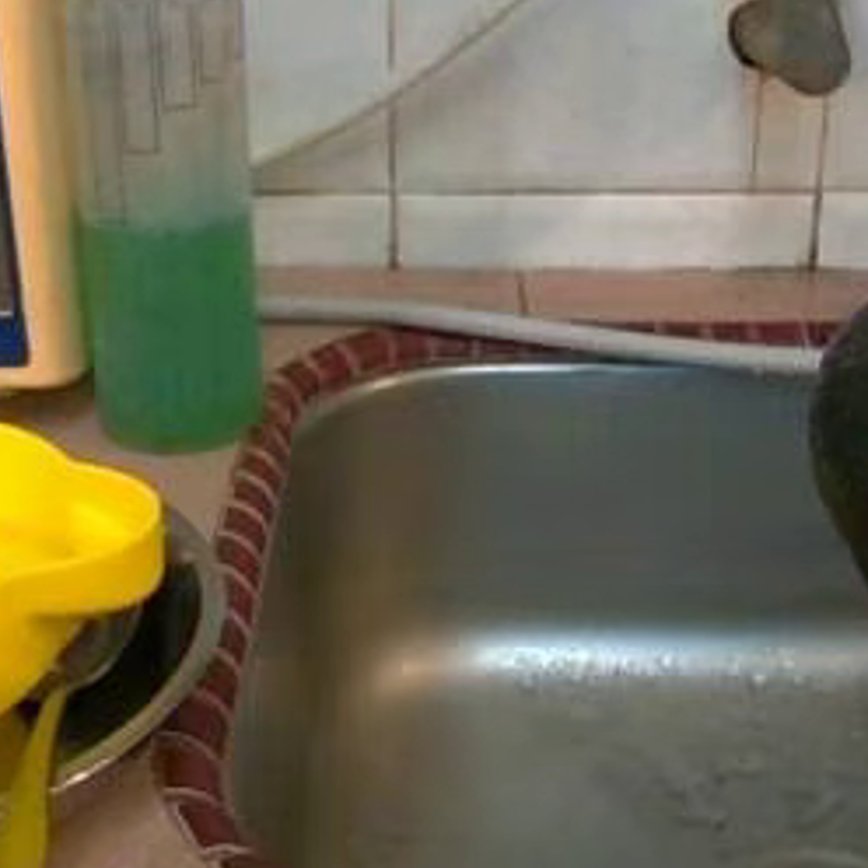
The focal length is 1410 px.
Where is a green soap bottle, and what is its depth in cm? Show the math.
Location: (155, 1)
Edge pixels: (75, 144), (246, 132)
Size in the image = √((246 - 75)² + (144 - 132)²) = 171 px
Actual size ≈ 5.7 cm
Distance from the camera = focal length × actual size / size in the image = 1410 × 5.7 / 171 = 47.0 cm
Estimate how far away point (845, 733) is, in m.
0.57
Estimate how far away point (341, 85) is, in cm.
63.5
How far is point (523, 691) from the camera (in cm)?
59.6
